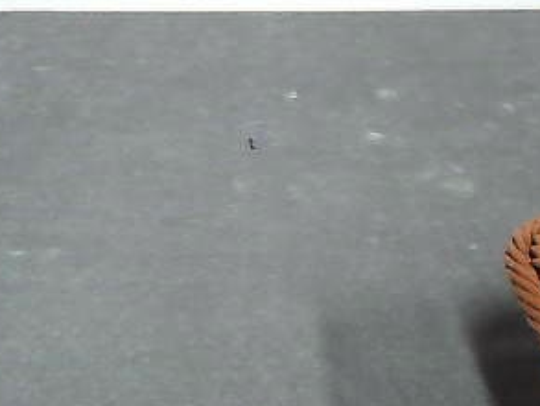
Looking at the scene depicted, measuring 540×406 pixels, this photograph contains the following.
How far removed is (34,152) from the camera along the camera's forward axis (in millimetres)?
497

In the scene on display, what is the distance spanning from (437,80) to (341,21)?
152 mm

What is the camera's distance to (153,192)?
45.4 cm

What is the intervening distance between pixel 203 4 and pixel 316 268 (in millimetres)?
413

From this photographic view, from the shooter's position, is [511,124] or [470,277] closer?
[470,277]

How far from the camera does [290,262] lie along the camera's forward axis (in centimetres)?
39.4

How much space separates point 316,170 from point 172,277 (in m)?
0.134

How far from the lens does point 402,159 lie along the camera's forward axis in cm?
49.7

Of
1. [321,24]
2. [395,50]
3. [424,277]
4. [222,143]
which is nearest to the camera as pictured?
[424,277]

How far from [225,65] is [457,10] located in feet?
0.802

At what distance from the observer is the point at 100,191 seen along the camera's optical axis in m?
0.455

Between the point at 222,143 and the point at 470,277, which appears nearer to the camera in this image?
the point at 470,277

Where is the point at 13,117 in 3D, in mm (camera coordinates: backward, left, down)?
(-542, 164, -55)

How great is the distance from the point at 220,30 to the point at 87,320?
16.00 inches

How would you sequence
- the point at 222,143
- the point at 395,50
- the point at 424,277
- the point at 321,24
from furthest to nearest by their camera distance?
the point at 321,24 → the point at 395,50 → the point at 222,143 → the point at 424,277

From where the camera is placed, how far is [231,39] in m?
0.685

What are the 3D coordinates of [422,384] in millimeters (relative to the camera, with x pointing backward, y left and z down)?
(-320, -59, 70)

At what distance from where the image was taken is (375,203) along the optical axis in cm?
44.8

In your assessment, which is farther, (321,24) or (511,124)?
(321,24)

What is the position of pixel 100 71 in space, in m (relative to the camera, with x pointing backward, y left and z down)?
(-0.621, 0.124, -0.096)

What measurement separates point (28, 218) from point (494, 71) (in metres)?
0.367

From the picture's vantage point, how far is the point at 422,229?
1.394 feet

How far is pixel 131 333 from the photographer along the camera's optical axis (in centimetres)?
34.5
